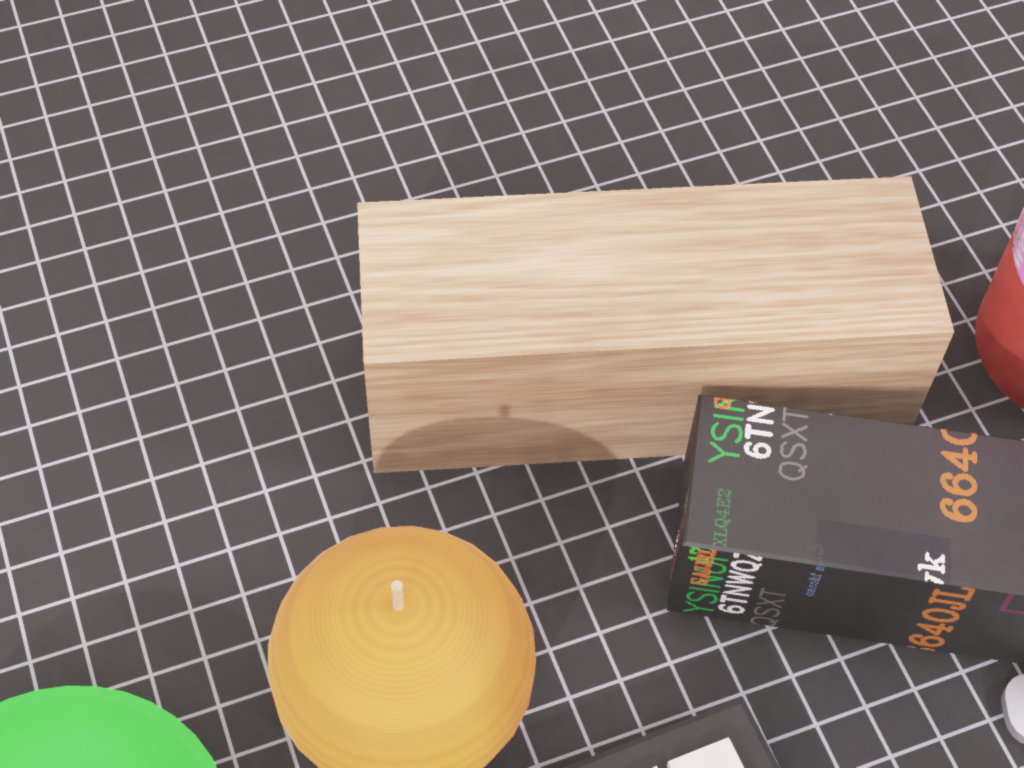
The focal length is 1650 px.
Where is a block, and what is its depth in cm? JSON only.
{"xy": [638, 316], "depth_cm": 41.7}
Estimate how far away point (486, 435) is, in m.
0.440
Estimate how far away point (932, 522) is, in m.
0.404
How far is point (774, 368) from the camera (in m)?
0.424
